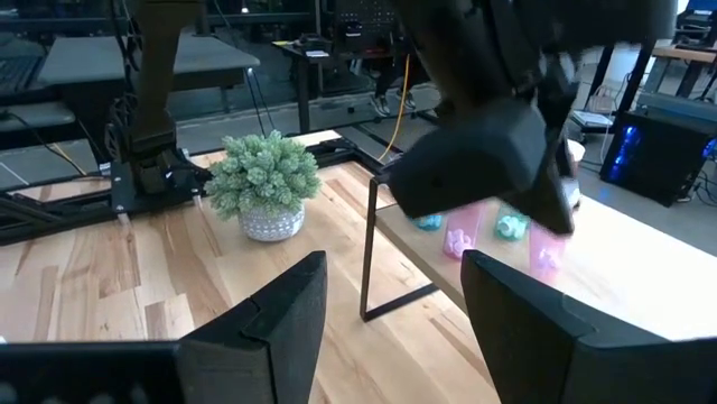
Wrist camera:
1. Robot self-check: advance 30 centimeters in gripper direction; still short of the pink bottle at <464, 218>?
nope
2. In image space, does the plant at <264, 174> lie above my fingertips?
yep
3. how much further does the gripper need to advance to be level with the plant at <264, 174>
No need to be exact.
33 centimeters
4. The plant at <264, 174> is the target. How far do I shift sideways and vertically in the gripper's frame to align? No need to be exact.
left 14 centimeters, down 7 centimeters
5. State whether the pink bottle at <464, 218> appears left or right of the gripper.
right
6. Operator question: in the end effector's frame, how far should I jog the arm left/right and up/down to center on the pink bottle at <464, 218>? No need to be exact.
right 6 centimeters, down 4 centimeters
